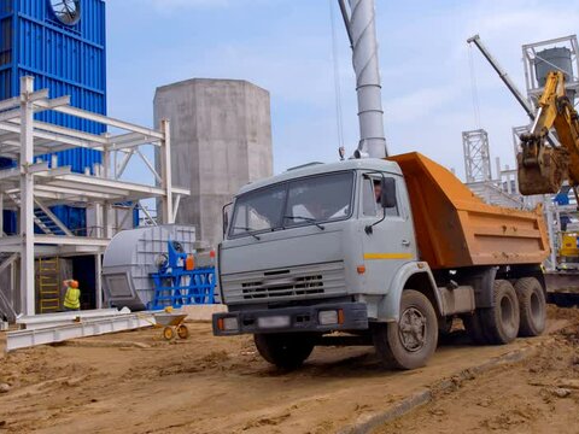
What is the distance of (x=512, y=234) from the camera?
10.5 meters

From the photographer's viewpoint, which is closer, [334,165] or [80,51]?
[334,165]

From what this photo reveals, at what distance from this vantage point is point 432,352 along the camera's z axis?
8.03 meters

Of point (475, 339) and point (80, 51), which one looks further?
point (80, 51)

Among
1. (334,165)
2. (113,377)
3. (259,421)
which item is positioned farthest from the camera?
(113,377)

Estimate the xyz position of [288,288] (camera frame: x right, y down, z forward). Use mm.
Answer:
(-5, 828, 7536)

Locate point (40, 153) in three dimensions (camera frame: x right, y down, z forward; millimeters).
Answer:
(-10154, -2584, 27042)

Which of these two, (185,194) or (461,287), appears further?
(185,194)

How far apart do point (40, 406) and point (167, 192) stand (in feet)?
65.5

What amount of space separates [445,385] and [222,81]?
114ft

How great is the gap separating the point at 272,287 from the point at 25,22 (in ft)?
86.2

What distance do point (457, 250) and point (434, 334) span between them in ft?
4.39

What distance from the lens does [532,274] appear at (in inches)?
462

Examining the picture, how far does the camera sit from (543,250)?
12.0 metres

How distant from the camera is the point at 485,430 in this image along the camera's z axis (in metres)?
5.35

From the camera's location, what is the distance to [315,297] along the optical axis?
24.2 ft

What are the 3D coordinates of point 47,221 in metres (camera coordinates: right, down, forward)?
(-10.89, 0.19, 29.85)

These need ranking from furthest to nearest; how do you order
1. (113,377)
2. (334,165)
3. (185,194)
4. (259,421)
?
(185,194)
(113,377)
(334,165)
(259,421)

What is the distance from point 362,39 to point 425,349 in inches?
343

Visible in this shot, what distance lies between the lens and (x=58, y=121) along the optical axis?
30.6 m

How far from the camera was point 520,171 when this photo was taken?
12016mm

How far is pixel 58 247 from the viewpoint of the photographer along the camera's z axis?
80.4 feet

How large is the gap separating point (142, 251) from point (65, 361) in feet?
29.1
